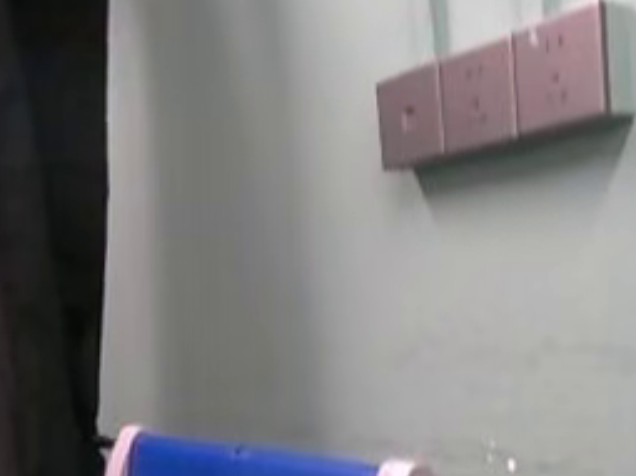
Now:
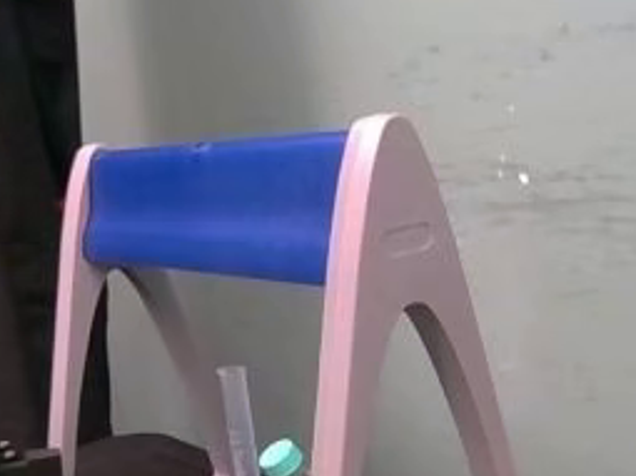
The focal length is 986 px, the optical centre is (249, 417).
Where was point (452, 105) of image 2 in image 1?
[448, 393]
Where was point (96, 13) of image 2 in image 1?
[121, 265]
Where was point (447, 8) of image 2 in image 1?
[447, 311]
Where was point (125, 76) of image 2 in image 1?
[144, 323]
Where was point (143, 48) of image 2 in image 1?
[163, 302]
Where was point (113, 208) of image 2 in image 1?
out of view
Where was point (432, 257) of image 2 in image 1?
out of view
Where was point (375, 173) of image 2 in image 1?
out of view
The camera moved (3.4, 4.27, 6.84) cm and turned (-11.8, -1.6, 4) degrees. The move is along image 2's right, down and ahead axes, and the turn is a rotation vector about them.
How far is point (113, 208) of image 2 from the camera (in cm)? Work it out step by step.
Match in image 1: out of view, so can't triangulate
Depth: about 60.8 cm
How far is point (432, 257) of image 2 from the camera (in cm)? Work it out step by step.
Match in image 1: out of view, so can't triangulate
Depth: about 43.0 cm
